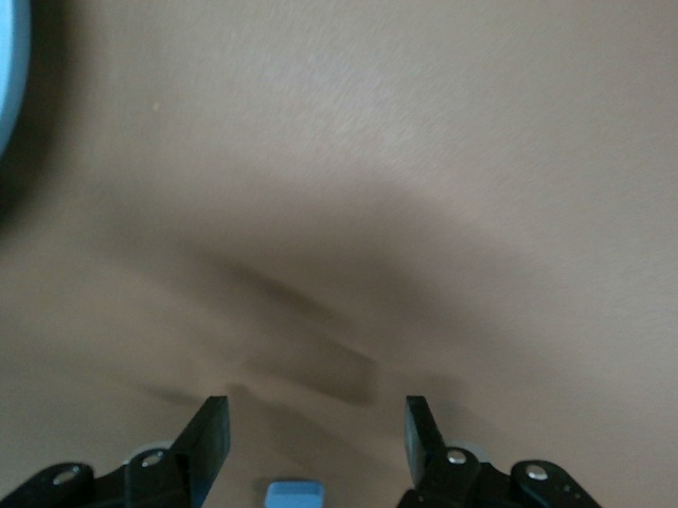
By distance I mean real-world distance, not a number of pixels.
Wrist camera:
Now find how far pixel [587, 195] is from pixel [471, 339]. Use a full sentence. The straight-line distance between pixel [471, 339] and pixel [587, 195] is 0.069 m.
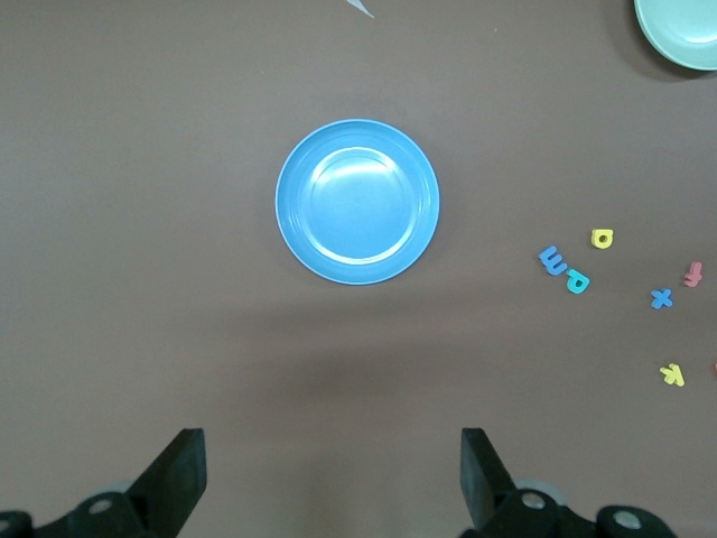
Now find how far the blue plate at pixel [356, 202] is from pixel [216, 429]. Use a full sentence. The straight-line distance between pixel [216, 429] and the blue plate at pixel [356, 202] is 0.362 m.
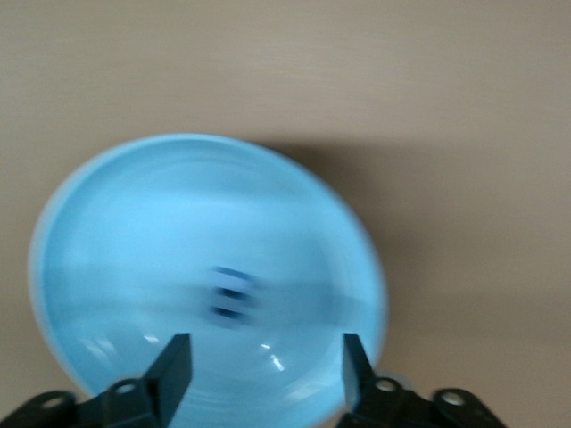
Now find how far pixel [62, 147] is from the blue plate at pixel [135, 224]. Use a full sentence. The straight-line distance between the blue plate at pixel [135, 224] and pixel [62, 147] is 0.061 m.
